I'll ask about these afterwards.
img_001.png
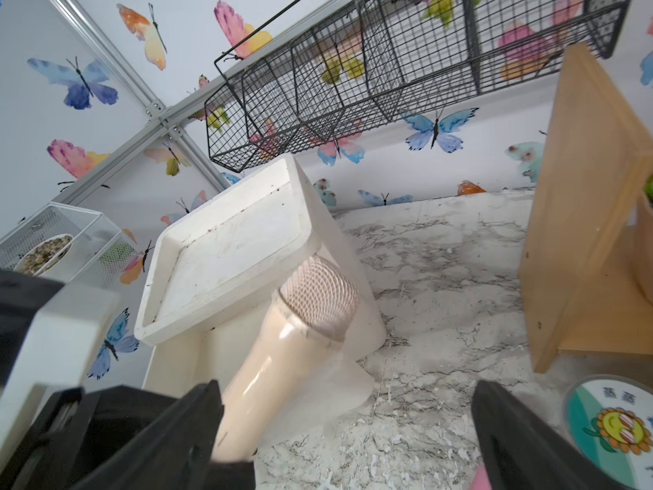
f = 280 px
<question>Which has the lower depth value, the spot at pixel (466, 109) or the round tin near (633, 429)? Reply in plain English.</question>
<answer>The round tin near (633, 429) is closer.</answer>
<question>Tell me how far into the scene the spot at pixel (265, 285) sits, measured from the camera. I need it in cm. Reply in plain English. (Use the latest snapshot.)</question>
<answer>Looks like 35.1cm.</answer>
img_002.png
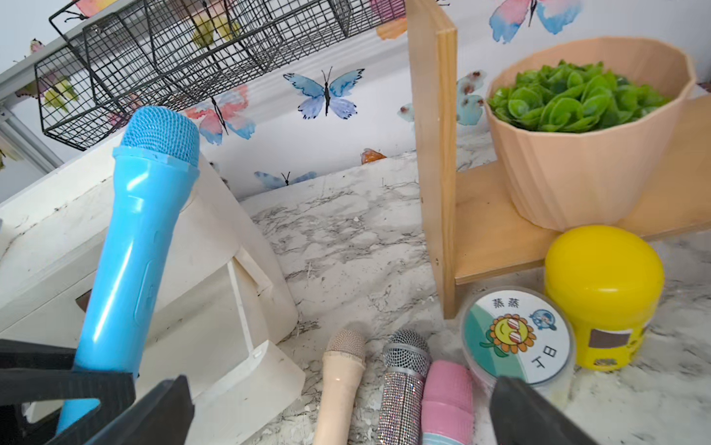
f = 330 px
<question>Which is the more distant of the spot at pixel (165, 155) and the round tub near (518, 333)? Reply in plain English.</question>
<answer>The round tub near (518, 333) is more distant.</answer>
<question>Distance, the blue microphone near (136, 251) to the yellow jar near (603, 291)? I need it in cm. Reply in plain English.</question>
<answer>Roughly 31.8cm.</answer>
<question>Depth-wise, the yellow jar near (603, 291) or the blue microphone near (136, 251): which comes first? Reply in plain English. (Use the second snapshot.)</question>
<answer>The blue microphone is nearer.</answer>
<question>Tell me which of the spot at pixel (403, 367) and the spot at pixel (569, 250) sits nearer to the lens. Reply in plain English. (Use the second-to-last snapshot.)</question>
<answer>It looks like the spot at pixel (569, 250) is nearer.</answer>
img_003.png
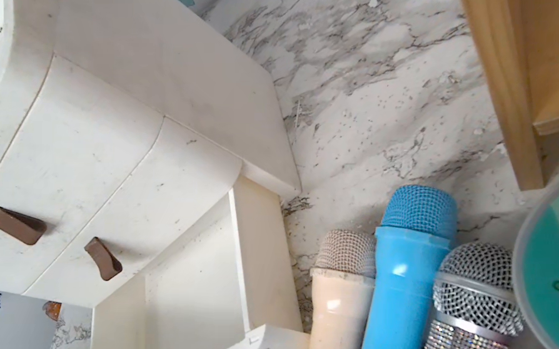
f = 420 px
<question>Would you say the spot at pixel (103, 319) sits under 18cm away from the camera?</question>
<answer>no</answer>
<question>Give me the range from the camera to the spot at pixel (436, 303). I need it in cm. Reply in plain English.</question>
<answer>About 24.0cm from the camera.</answer>
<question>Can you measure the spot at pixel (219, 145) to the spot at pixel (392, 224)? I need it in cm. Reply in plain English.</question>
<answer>I'd say 14.2cm.</answer>
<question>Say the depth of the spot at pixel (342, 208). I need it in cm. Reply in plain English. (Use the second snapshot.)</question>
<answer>Maybe 60.8cm.</answer>
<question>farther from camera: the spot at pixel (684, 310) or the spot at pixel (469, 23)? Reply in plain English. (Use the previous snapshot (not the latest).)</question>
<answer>The spot at pixel (469, 23) is further away.</answer>
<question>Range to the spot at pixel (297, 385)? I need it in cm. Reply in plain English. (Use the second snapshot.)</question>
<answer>Somewhere near 32.2cm.</answer>
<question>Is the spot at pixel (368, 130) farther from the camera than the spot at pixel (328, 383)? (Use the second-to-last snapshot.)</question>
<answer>yes</answer>
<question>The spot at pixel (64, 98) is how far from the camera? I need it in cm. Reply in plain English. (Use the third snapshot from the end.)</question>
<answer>Around 60.0cm.</answer>
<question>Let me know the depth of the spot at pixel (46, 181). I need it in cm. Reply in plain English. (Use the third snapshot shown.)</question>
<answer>Somewhere near 29.5cm.</answer>
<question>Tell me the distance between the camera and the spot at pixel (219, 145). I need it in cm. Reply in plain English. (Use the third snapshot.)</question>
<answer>It's 33.3cm away.</answer>
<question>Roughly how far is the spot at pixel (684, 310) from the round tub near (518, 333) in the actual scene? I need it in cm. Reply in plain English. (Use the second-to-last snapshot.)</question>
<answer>~18.2cm</answer>
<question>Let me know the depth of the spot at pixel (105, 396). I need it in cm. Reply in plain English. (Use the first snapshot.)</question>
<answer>Somewhere near 15.7cm.</answer>
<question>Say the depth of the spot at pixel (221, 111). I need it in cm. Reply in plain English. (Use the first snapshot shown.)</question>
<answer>I'd estimate 67.2cm.</answer>
